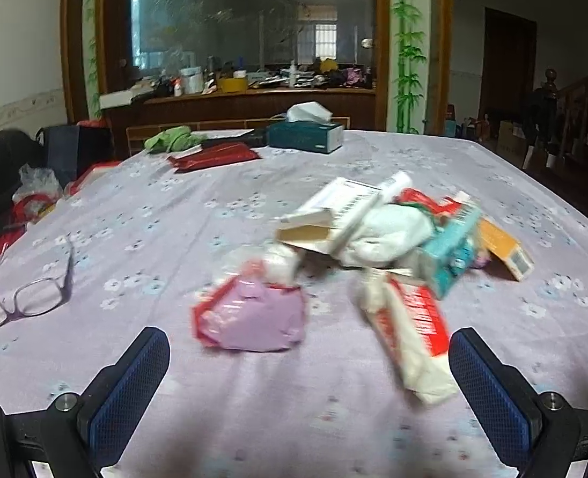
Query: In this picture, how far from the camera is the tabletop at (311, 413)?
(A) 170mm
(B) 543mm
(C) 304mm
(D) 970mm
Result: (A)
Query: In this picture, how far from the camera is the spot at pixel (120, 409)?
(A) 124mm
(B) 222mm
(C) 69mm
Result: (C)
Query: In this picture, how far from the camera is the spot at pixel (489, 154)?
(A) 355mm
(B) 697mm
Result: (B)
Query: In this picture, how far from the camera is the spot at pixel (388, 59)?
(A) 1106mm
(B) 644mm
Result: (A)
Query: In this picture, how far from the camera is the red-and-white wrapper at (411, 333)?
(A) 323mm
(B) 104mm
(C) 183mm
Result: (C)
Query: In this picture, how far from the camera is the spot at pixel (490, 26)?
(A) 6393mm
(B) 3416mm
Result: (B)
